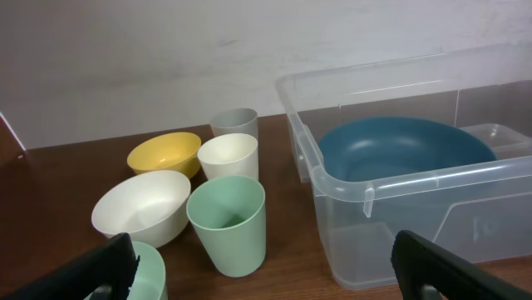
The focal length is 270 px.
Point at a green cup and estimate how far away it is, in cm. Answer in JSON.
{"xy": [226, 205], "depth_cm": 29.5}
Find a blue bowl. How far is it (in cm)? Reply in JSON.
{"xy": [376, 148], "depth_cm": 41.2}
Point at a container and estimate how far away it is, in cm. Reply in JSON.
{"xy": [462, 204], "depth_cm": 18.9}
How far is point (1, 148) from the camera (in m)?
0.58
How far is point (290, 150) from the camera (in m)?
0.47
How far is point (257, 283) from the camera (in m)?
0.26
